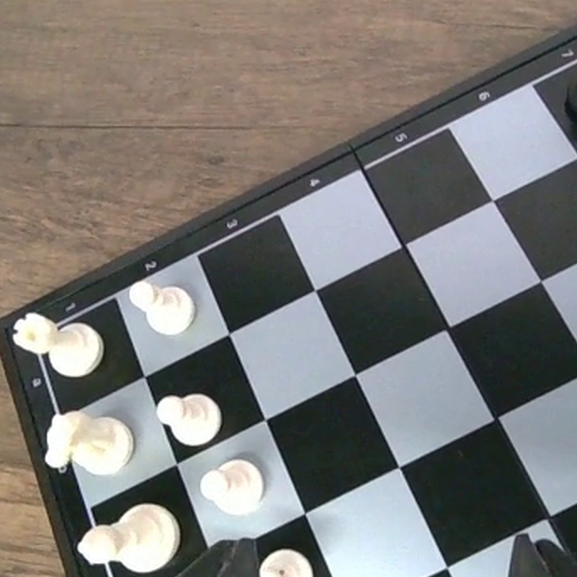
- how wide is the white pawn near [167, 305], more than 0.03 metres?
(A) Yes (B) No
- (B) No
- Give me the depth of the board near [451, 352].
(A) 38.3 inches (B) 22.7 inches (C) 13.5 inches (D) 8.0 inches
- (D) 8.0 inches
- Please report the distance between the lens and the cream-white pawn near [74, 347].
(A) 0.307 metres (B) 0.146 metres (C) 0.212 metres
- (C) 0.212 metres
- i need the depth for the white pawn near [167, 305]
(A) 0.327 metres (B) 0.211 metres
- (B) 0.211 metres
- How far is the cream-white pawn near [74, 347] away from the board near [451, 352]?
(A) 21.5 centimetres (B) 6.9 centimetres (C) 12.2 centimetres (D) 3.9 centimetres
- (C) 12.2 centimetres
